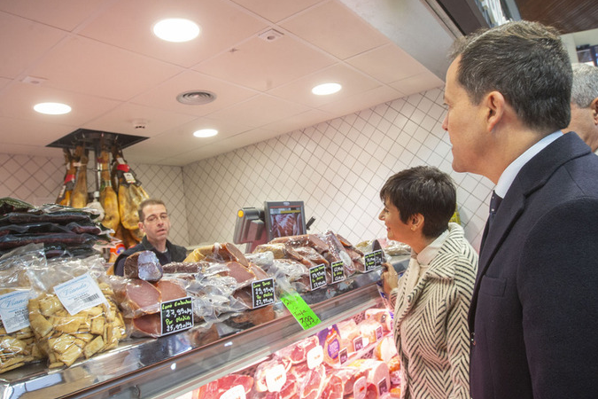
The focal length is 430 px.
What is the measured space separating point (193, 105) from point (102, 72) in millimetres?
1091

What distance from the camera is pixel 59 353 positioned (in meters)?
0.91

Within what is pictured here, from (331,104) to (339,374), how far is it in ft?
10.6

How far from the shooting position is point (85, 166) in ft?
15.0

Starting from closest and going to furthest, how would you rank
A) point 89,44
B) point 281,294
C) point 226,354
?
point 226,354 → point 281,294 → point 89,44

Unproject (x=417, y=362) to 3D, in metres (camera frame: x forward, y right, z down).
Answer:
(1.49, 0.42, 0.57)

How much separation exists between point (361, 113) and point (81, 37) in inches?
127

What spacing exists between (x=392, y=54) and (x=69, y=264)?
3074mm

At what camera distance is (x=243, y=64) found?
3.36 meters

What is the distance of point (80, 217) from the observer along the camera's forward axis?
4.27ft

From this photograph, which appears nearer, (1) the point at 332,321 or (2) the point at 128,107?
(1) the point at 332,321

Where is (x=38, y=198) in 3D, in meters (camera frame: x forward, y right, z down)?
(5.37, -3.16, -0.02)

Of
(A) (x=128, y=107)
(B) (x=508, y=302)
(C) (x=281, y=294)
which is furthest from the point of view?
(A) (x=128, y=107)

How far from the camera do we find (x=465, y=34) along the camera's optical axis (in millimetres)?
3030

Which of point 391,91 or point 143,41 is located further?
point 391,91

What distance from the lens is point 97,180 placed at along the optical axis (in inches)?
182

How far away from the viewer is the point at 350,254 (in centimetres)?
206

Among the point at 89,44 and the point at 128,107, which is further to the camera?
the point at 128,107

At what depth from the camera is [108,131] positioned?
15.4ft

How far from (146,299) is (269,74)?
112 inches

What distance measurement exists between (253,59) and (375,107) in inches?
84.4

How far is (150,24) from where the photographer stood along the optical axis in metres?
2.62

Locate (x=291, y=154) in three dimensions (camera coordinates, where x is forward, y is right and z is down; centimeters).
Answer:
(575, -9, -60)
